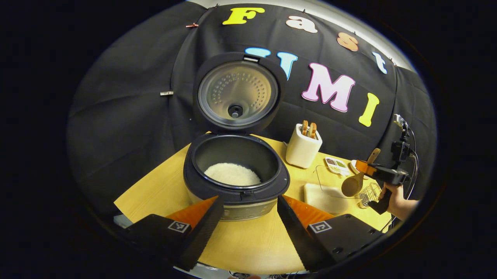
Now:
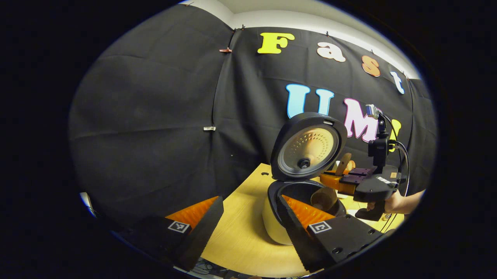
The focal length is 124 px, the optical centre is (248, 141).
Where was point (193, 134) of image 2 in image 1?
[149, 100]
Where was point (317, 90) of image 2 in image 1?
[279, 53]
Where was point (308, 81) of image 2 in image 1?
[269, 45]
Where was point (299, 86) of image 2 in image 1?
[259, 49]
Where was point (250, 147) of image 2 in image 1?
hidden
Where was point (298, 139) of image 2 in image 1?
[219, 79]
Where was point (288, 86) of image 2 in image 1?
[247, 50]
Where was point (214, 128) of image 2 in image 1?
[171, 93]
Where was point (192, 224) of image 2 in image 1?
on the gripper
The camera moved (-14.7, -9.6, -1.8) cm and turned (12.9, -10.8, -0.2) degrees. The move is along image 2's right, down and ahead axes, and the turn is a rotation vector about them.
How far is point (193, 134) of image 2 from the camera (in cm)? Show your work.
Same point in image 1: (149, 100)
Lens distortion: too large to triangulate
Estimated depth ≈ 72.2 cm
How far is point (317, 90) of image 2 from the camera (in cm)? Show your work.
Same point in image 1: (279, 53)
Lens distortion: too large to triangulate
Estimated depth ≈ 65.6 cm
